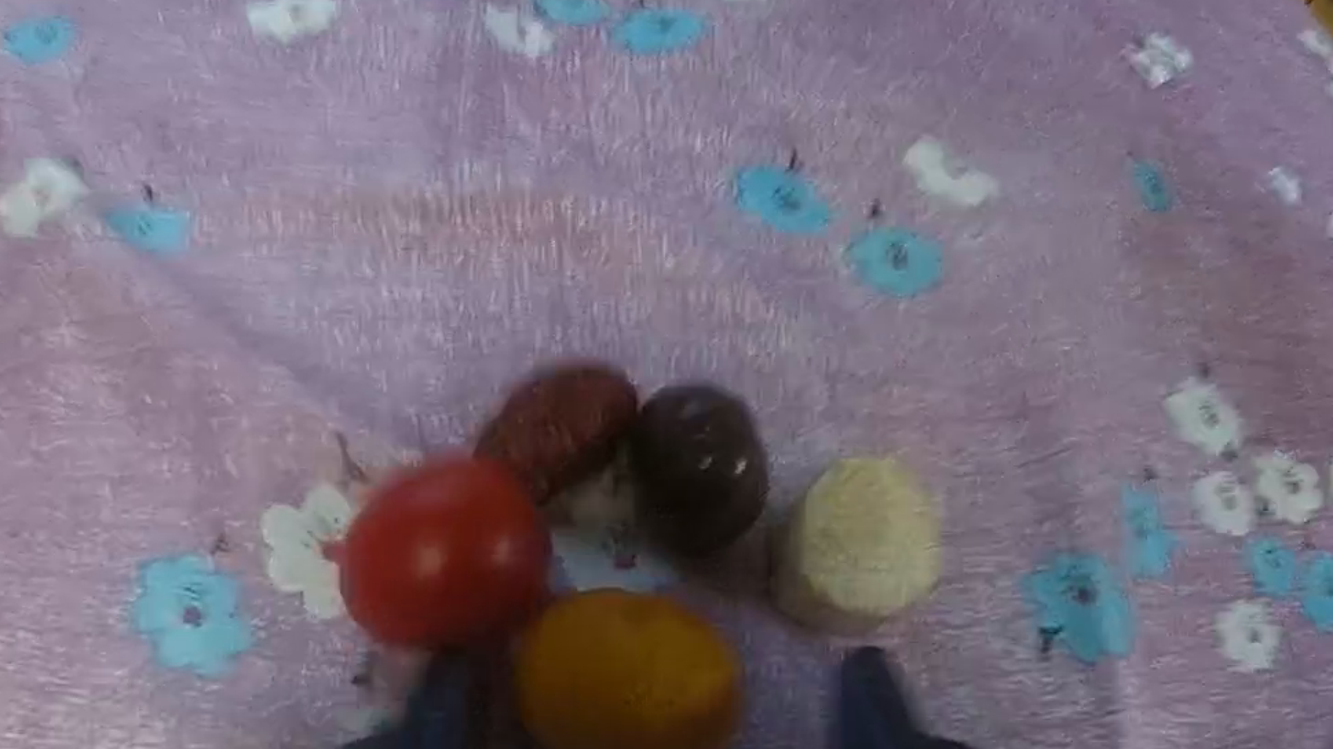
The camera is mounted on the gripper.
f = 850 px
How wide is the red tomato, so I know how far to open the claw? Tell me briefly. Looks like 3.0 centimetres.
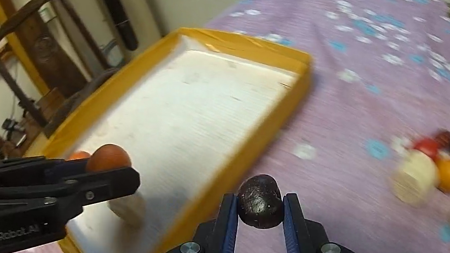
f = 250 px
How wide is the dark round fruit at (259, 197), so I know how far to open the claw? Tell me briefly. Looks like 2.0 centimetres.
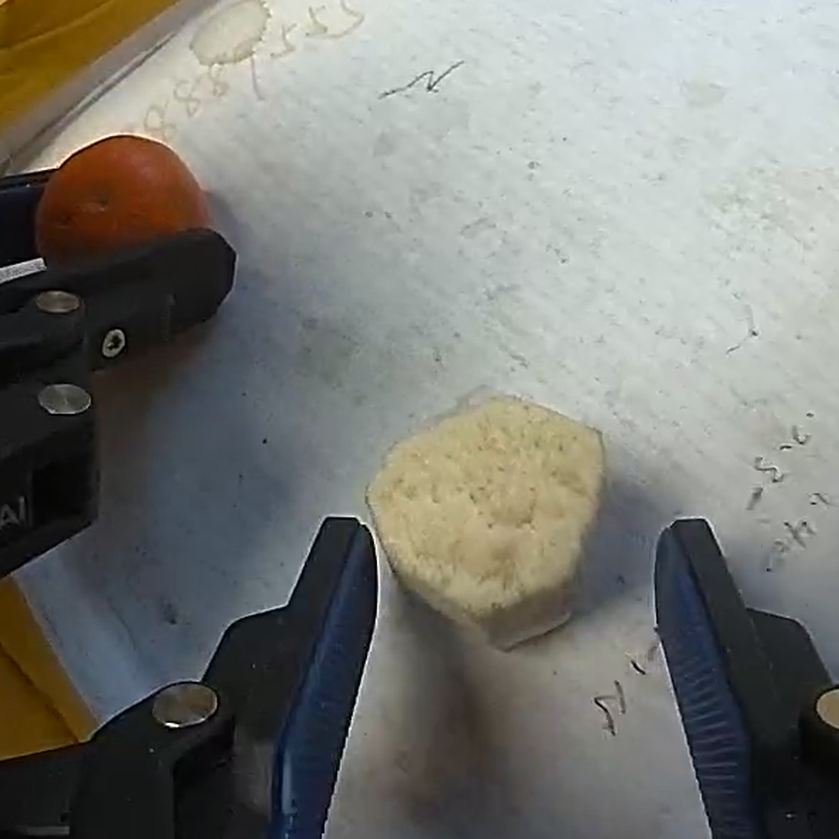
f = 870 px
How wide is the pale cut chunk at (483, 506), so I know how far to open the claw? Tell me briefly. Looks like 2.9 centimetres.
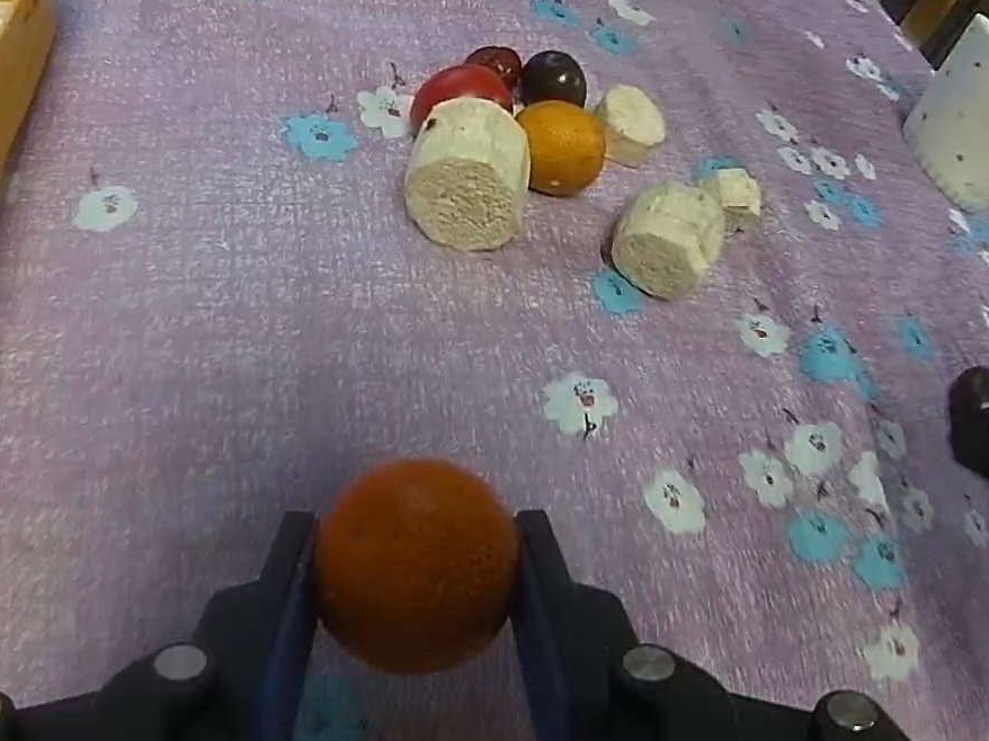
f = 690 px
How wide is the orange at (418, 543), so I know how far to open the claw? Tell me briefly. Looks like 3.1 centimetres.
